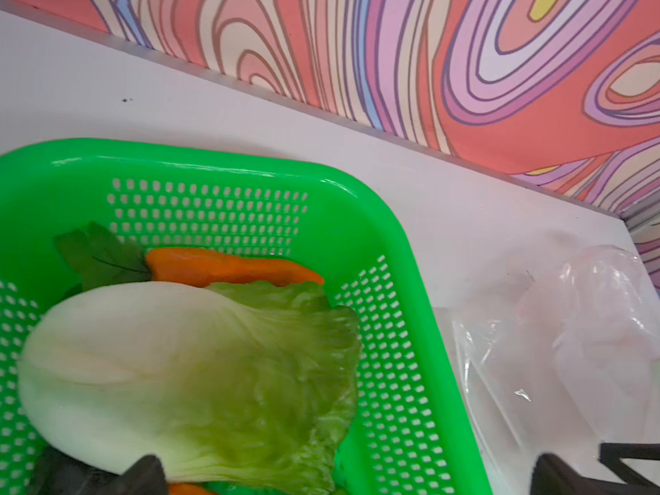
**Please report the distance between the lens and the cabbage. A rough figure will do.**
Roughly 0.19 metres

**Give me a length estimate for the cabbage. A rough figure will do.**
Roughly 0.17 metres

